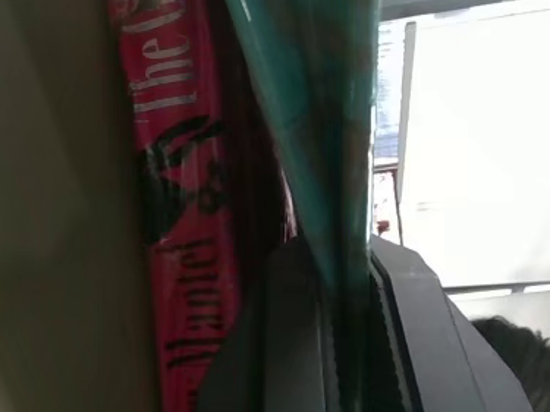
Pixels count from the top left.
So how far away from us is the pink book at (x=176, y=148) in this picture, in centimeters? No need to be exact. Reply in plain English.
The pink book at (x=176, y=148) has a depth from the camera of 10 cm.
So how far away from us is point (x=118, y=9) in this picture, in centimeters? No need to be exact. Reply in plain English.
Point (x=118, y=9) has a depth from the camera of 10 cm.
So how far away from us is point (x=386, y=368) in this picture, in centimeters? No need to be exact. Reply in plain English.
Point (x=386, y=368) has a depth from the camera of 7 cm.
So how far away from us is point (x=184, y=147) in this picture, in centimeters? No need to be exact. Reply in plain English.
Point (x=184, y=147) has a depth from the camera of 10 cm.
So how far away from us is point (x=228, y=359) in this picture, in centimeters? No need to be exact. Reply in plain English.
Point (x=228, y=359) has a depth from the camera of 7 cm.
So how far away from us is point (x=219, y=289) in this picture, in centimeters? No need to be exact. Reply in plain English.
Point (x=219, y=289) has a depth from the camera of 10 cm.
